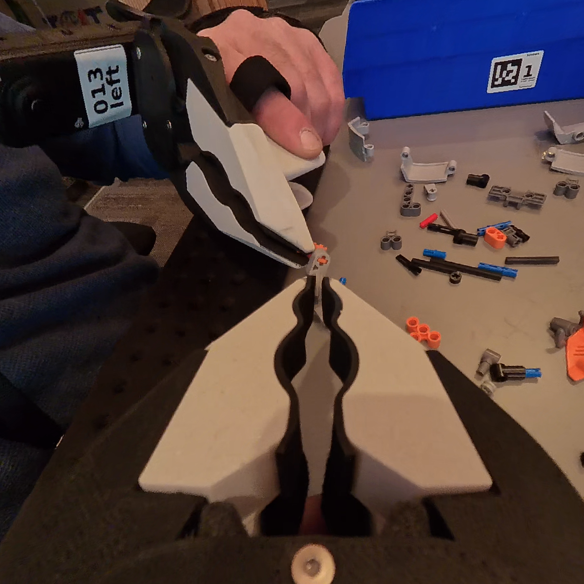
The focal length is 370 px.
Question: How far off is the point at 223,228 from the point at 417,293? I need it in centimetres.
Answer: 13.1

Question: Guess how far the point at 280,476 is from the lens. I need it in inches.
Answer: 2.7

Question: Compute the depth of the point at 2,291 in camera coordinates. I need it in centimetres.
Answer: 24.8

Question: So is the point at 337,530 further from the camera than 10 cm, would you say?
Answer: yes

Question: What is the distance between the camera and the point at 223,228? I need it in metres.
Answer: 0.208

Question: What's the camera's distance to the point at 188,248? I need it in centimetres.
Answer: 29.7

